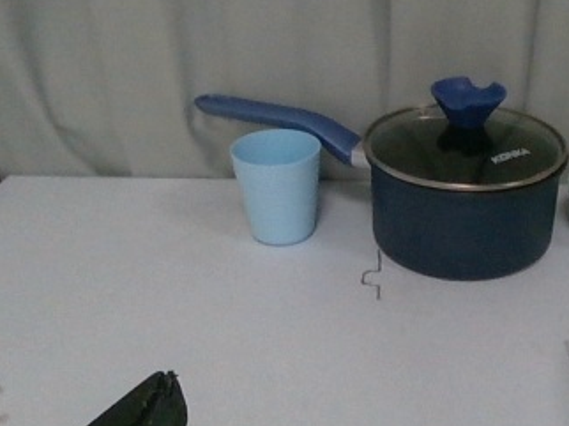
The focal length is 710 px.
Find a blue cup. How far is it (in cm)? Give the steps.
Location: (276, 159)
Edges: (275, 129), (275, 244)
Apparent span = 244 - 129 = 115 px
Actual span ≈ 10.2 cm
Distance = focal length · actual span / apparent span = 710 · 10.2 / 115 = 63.0 cm
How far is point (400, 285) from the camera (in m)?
0.58
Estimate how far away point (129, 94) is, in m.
0.65
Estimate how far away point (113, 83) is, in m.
0.65
